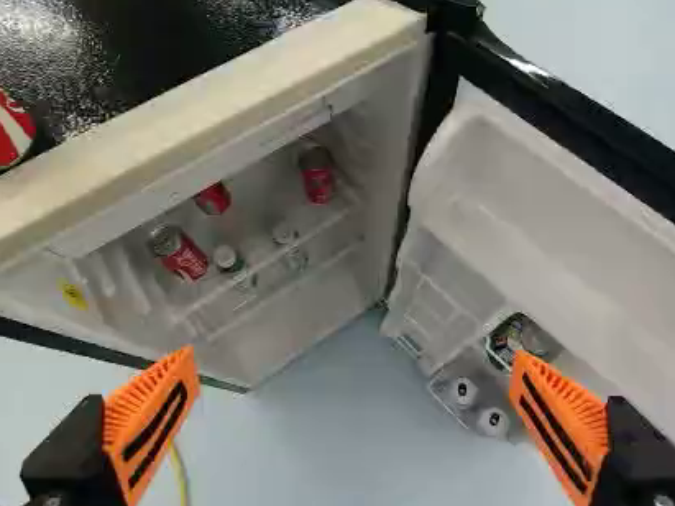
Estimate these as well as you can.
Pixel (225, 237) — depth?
28.7 inches.
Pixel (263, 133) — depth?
12.8 inches.
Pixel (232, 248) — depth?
28.9 inches.
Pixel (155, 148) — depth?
11.3 inches.
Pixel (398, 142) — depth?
19.1 inches.
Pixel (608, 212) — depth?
12.2 inches.
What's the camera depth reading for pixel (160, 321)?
23.8 inches.
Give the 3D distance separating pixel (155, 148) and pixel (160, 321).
15.4 inches.
